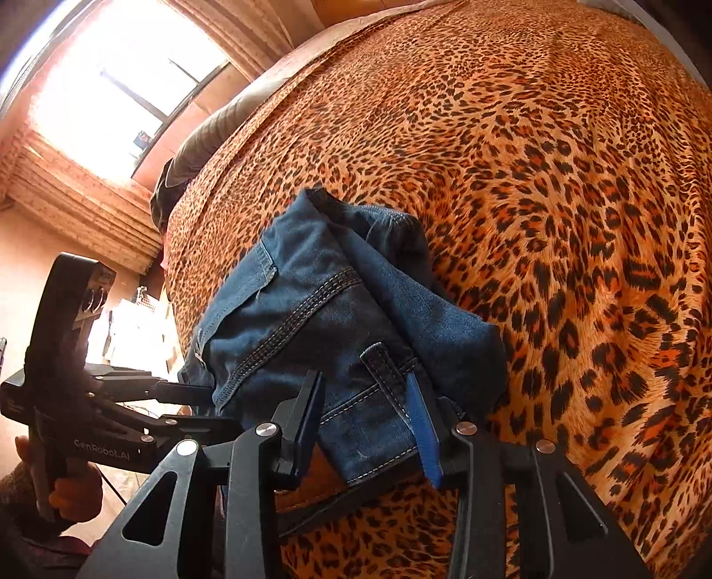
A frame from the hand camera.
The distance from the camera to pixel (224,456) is 6.6 cm.
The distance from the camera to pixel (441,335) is 11.8 cm.
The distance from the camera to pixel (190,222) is 43.8 cm.
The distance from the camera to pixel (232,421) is 15.0 cm.
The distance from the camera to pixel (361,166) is 24.5 cm.
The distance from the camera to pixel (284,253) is 16.5 cm.
